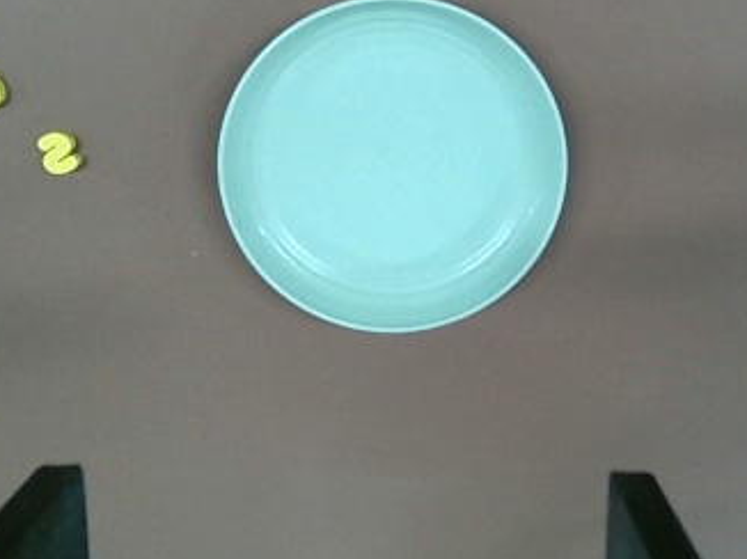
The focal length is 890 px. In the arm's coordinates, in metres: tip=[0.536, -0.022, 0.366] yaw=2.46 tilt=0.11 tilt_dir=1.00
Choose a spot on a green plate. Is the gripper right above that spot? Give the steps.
Green plate: at (392, 166)
Where the gripper would land: (380, 128)
Gap right in the image ≈ 0.007 m
Gap up in the image ≈ -0.023 m
Image right, in the arm's axes = (cos(yaw), sin(yaw)) = (cos(2.46), sin(2.46)) = (-0.777, 0.630)
Image up, in the arm's axes = (-sin(yaw), cos(yaw)) = (-0.630, -0.777)
Move = gap right × image right + gap up × image up = 0.007 × (-0.777, 0.630) + (-0.023) × (-0.630, -0.777) = (0.009, 0.022) m
New position = tip + move = (0.536, -0.022) + (0.009, 0.022) = (0.545, 0.000) m
Length of the move = √(0.009² + 0.022²) = 0.024 m
Lined up (within 0.02 m)? 0.024 ≥ 0.02, so no
